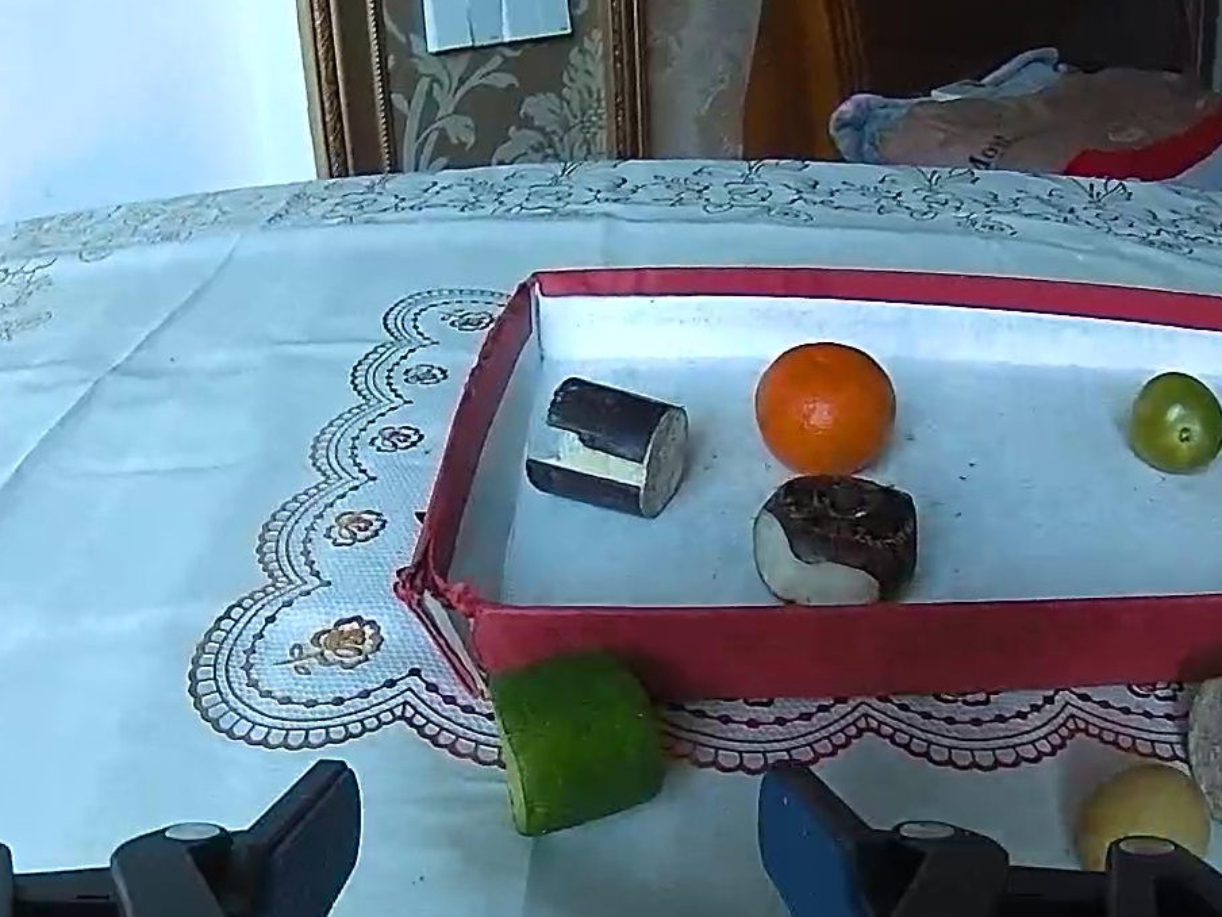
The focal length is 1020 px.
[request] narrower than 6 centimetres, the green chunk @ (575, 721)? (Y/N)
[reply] Y
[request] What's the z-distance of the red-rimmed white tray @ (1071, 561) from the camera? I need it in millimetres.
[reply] about 261 millimetres
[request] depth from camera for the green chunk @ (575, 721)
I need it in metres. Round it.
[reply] about 0.19 metres
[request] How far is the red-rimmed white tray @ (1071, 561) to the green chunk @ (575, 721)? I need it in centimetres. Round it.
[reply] about 16 centimetres
